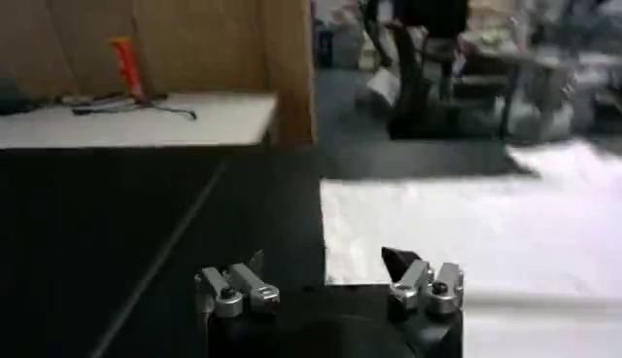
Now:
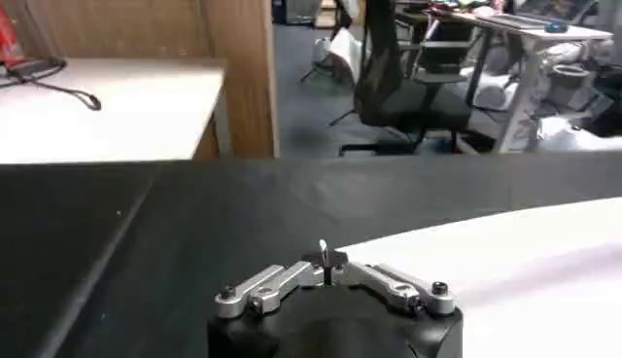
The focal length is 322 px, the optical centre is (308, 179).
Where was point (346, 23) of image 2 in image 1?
[386, 64]
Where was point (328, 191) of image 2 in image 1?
[342, 157]
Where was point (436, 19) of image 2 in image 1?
[462, 56]
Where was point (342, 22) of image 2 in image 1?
[382, 63]
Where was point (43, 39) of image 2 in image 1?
[151, 81]
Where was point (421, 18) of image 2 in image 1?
[447, 56]
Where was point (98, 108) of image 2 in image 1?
[195, 120]
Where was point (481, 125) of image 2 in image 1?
hidden
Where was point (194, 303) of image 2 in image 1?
[261, 199]
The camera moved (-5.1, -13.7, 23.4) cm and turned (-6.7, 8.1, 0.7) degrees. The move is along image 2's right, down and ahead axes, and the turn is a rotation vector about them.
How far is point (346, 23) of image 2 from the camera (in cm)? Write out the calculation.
Match in image 1: (386, 64)
Lens distortion: small
With the camera's turn undone = (386, 64) rotated by (6.7, -8.1, -0.7) degrees = (340, 22)
Disparity in x = 340 - 346 = -6 px, too small to triangulate
Estimated depth ≈ 349.3 cm
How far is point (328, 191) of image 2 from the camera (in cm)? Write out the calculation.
Match in image 1: (342, 157)
Lens distortion: small
With the camera's turn undone = (342, 157) rotated by (6.7, -8.1, -0.7) degrees = (296, 119)
Disparity in y = 119 - 191 = -72 px
Pixels from centre = 119 - 179 = -60 px
Depth = (focal length × move down - pixels from centre × move ahead) / disparity = (322 × (-13.7) - (-60) × 23.4) / (-72) = (-4411.4 - (-1404)) / (-72) = -3007.4 / (-72) = 41.8 cm
